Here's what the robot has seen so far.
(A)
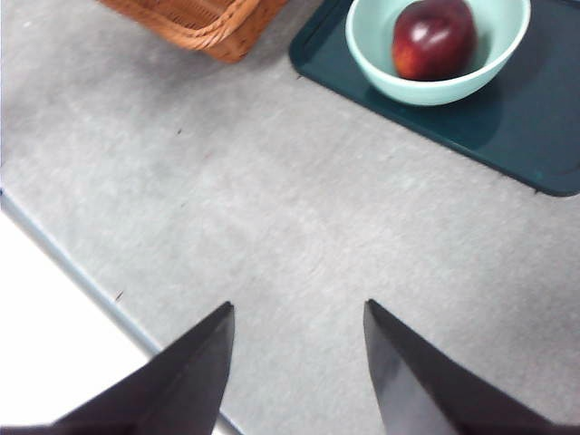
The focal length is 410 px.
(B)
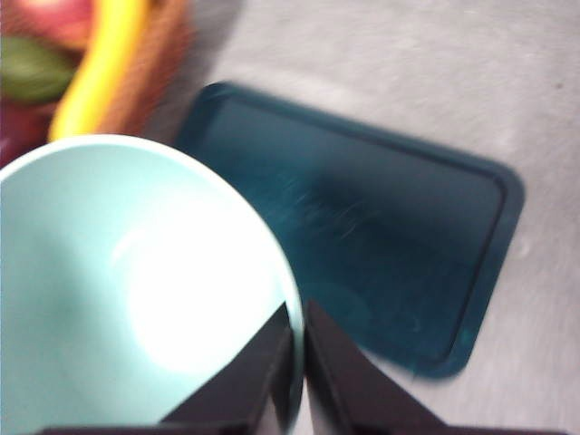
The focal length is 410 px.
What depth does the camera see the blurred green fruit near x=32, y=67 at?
approx. 33.0 centimeters
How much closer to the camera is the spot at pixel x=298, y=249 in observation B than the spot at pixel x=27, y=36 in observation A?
19.0 centimeters
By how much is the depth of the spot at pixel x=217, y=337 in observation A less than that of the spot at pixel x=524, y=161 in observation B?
19.0 centimeters
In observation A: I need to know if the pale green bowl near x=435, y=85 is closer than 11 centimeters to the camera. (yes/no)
no
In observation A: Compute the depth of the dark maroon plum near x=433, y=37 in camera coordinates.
approx. 28.0 centimeters
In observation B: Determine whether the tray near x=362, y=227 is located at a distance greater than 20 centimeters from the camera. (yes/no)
yes
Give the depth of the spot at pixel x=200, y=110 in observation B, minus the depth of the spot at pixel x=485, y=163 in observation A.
5.4 centimeters
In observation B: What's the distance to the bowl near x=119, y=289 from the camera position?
approx. 16.6 centimeters
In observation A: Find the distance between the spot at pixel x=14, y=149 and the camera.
approx. 43.3 centimeters
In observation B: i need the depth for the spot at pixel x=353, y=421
approx. 6.7 centimeters
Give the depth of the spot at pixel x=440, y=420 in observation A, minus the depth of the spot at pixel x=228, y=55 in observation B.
-29.2 centimeters
